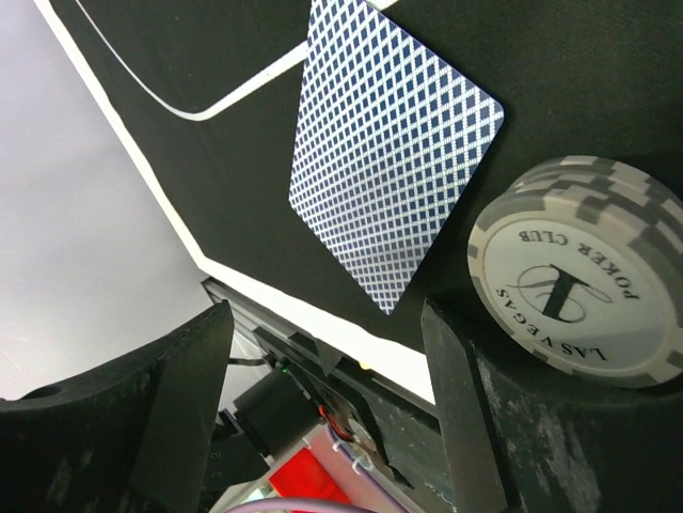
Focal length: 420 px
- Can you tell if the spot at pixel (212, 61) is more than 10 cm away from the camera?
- yes
